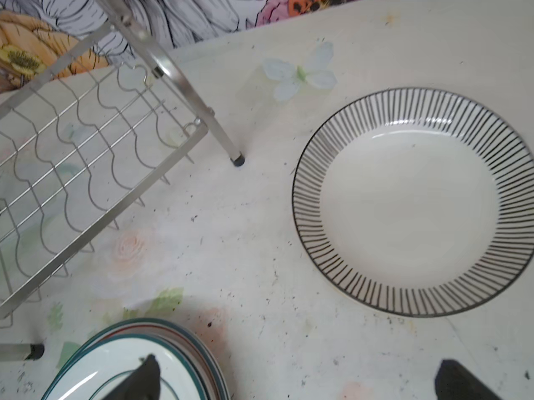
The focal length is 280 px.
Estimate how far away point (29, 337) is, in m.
0.336
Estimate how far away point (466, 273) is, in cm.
23.0
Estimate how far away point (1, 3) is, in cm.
40.5
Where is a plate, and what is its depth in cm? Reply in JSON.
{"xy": [420, 192], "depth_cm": 27.3}
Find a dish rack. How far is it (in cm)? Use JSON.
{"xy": [46, 161], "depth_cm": 43.4}
